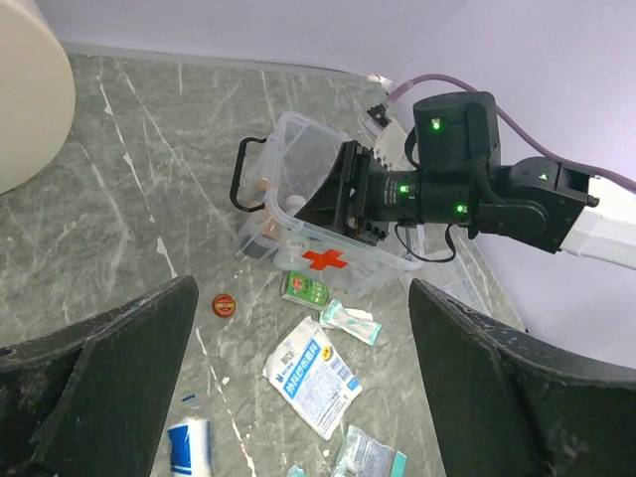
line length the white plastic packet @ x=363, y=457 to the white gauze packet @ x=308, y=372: 114 millimetres.
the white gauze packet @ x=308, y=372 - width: 108 millimetres.
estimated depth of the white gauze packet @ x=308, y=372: 449 millimetres.
